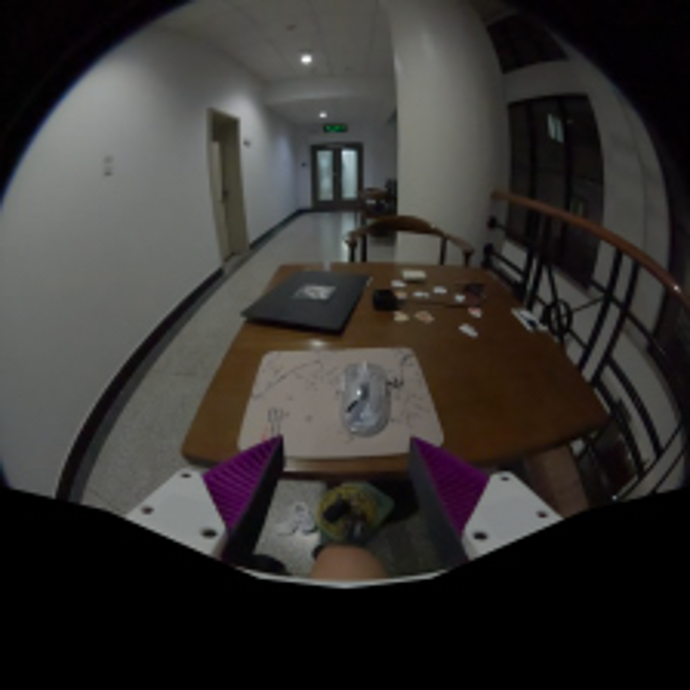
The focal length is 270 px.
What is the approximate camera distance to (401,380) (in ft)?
1.335

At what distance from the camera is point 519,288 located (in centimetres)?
125.1

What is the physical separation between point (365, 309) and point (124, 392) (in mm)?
1752

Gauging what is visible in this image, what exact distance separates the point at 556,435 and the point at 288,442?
38.8cm

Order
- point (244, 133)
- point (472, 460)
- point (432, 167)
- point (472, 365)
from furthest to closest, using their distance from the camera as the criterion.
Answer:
point (244, 133), point (432, 167), point (472, 365), point (472, 460)

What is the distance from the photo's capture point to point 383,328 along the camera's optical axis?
1.764 feet

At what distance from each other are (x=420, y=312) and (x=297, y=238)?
4292 mm

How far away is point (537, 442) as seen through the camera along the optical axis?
289 millimetres

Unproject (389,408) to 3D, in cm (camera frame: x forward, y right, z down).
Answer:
(36.1, 6.1, 8.8)

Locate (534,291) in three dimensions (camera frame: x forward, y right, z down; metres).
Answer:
(1.113, 0.969, -0.272)

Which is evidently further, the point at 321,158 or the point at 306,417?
the point at 321,158

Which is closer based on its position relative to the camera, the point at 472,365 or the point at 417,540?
the point at 472,365

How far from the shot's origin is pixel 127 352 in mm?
1423

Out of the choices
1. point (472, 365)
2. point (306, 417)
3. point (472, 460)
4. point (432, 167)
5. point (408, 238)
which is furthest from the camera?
point (408, 238)

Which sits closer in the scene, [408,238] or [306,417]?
[306,417]

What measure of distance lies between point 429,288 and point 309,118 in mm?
6498

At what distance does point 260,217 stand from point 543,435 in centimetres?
479.3

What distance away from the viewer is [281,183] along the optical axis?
4904 millimetres

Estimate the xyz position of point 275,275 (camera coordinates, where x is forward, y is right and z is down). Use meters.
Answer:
(0.789, -0.213, -0.209)

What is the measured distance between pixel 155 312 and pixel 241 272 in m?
1.487

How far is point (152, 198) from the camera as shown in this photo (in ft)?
4.670

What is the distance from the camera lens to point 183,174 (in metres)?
1.729

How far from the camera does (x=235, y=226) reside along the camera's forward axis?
3.414m
